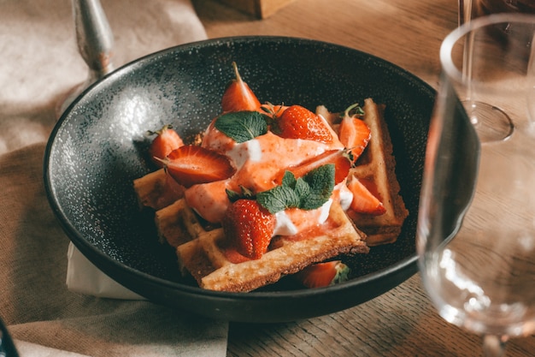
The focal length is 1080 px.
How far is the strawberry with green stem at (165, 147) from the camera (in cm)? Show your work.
Opposite edges: (150, 155), (177, 133)
Actual span ~ 2.2 cm
Apparent span = sqrt((177 - 150)**2 + (155 - 133)**2) = 35 px
Distance = focal length * actual span / apparent span = 1080 * 2.2 / 35 = 67.9 cm
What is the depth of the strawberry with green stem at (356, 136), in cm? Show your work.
Opposite edges: (345, 109), (360, 155)
Actual span ~ 3.0 cm
Apparent span = sqrt((360 - 345)**2 + (155 - 109)**2) = 48 px
Distance = focal length * actual span / apparent span = 1080 * 3.0 / 48 = 67.5 cm
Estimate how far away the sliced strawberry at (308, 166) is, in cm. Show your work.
Opposite edges: (274, 176), (351, 166)
Actual span ~ 4.4 cm
Apparent span = sqrt((351 - 274)**2 + (176 - 166)**2) = 78 px
Distance = focal length * actual span / apparent span = 1080 * 4.4 / 78 = 60.9 cm
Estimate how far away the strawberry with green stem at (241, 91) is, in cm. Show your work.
Opposite edges: (234, 61), (234, 111)
Actual span ~ 3.1 cm
Apparent span = 111 - 61 = 50 px
Distance = focal length * actual span / apparent span = 1080 * 3.1 / 50 = 67.0 cm
